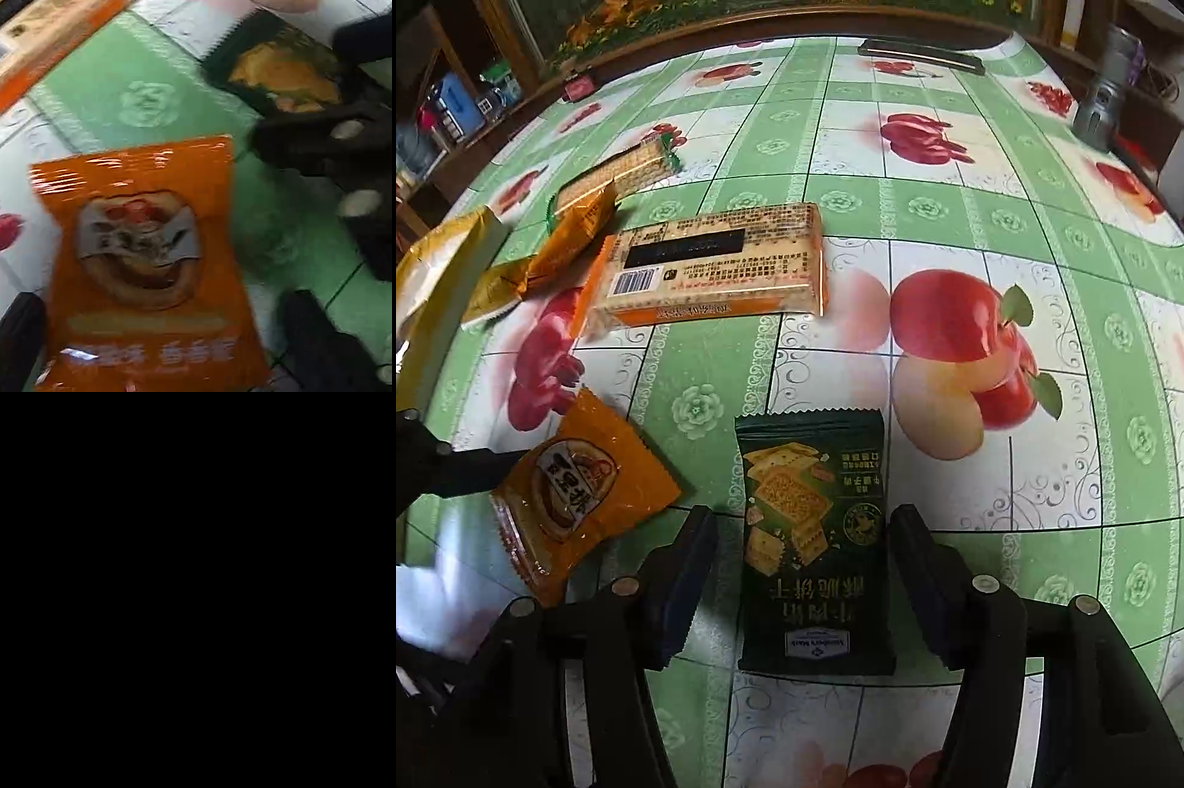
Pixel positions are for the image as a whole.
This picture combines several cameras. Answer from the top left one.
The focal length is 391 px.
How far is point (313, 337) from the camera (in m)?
0.088
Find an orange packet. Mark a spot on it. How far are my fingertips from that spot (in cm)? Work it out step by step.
Where the fingertips would meet: pixel (163, 295), depth ≈ 13.1 cm
Orange packet: pixel (149, 272), depth ≈ 10.3 cm
Ahead = object depth − fingertip depth = 10.3 − 13.1 = -2.8 cm
Right of the fingertips ≈ -0.4 cm
Down from the fingertips ≈ -1.4 cm
Straight-line distance = √(ahead² + right² + down²) = √((-2.8)² + (-0.4)² + (-1.4)²) = 3.2 cm
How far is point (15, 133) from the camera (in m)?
0.143
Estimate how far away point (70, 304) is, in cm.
9.8
